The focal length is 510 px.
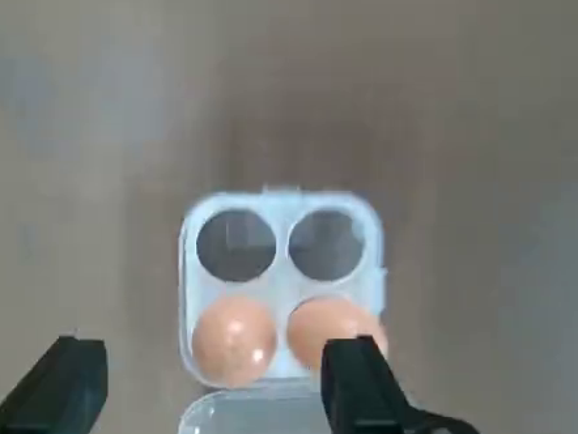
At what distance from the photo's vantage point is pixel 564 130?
0.985 ft

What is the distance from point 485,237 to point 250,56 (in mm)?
170

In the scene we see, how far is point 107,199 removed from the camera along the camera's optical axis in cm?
26.6

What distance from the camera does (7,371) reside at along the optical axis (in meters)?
0.274

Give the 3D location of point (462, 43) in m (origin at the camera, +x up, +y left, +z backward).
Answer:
(0.096, -0.096, -0.282)

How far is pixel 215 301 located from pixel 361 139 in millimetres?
118

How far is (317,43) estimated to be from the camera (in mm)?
270

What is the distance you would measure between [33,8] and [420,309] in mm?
269

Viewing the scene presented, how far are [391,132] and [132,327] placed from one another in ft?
0.593

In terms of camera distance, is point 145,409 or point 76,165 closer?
point 76,165

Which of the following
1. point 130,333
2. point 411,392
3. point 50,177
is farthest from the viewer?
point 411,392

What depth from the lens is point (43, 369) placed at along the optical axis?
110 mm

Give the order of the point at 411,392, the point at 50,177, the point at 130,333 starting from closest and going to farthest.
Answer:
the point at 50,177 → the point at 130,333 → the point at 411,392

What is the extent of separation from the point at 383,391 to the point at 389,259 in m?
0.193

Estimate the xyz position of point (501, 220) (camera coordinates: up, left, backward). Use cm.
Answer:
(-0.1, -12.3, -30.3)

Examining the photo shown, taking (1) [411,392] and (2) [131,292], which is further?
(1) [411,392]

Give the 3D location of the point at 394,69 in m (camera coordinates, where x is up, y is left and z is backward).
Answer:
(0.081, -0.058, -0.279)

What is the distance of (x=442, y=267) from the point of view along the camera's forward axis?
0.993 feet

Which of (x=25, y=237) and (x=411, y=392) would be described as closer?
(x=25, y=237)

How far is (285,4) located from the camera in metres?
0.264

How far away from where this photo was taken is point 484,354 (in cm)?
31.6

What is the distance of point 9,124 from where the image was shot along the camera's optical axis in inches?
9.92

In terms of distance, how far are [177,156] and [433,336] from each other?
0.599 feet
